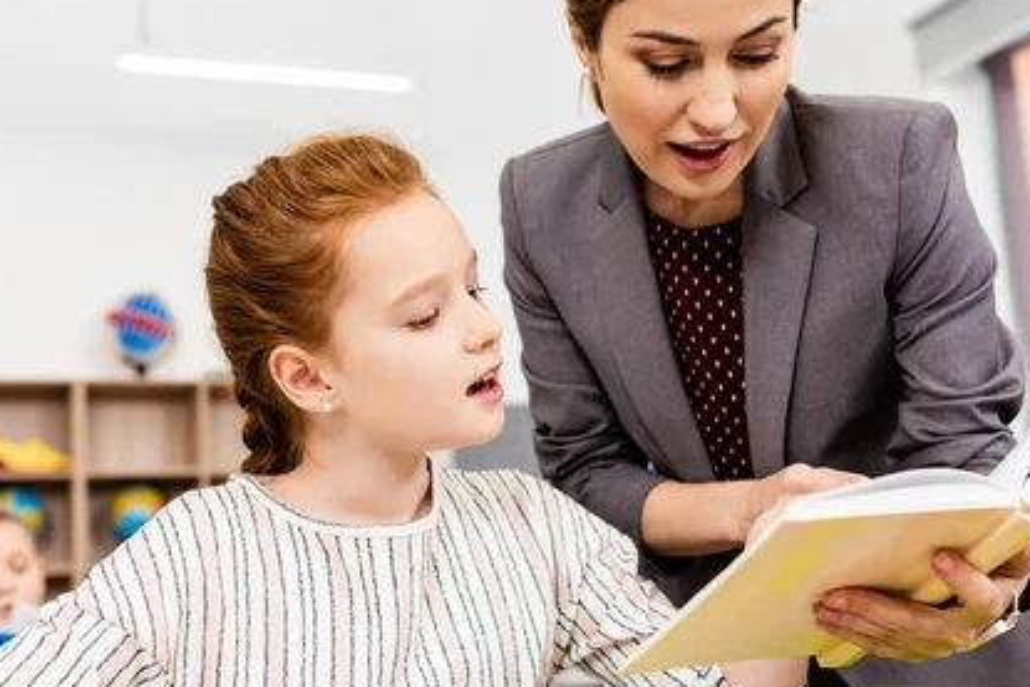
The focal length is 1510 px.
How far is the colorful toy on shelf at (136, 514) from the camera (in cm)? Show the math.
Edges: (110, 502), (165, 502)
Real size ≈ 23.5 cm
Apparent size = 165 − 110 = 55 px
Depth = focal length × real size ÷ apparent size = 1510 × 23.5 ÷ 55 = 645.2 cm
